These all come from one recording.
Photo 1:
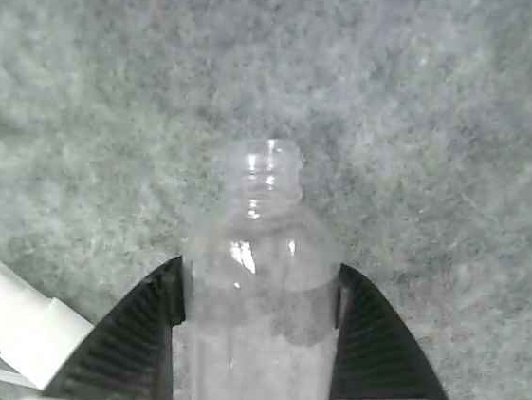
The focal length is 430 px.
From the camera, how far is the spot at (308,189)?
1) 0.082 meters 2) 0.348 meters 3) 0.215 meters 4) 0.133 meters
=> 4
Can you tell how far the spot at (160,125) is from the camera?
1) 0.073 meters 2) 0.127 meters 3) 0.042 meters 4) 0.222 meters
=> 2
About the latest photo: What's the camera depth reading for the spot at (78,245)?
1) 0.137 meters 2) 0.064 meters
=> 1
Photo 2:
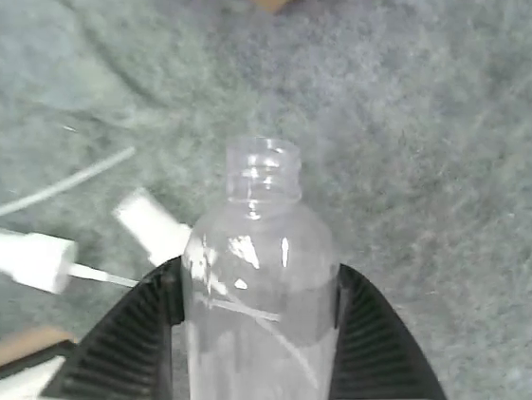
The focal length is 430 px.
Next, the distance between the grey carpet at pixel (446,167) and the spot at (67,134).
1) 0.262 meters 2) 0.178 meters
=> 2
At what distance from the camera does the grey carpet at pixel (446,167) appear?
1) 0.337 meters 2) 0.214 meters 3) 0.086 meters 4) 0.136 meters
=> 2
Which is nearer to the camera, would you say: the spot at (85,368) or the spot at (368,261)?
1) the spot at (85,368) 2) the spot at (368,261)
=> 1
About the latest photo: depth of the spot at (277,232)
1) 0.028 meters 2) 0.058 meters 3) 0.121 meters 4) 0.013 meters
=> 3
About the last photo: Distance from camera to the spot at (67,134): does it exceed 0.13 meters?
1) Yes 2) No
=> 1
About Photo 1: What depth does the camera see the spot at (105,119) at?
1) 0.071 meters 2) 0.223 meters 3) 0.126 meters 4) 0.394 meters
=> 3
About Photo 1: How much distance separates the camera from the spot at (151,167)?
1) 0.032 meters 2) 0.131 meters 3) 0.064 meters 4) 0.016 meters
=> 2
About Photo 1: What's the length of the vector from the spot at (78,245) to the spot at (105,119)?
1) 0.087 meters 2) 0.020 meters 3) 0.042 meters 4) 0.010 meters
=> 3
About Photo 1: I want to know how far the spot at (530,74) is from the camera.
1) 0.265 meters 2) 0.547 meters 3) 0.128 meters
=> 3
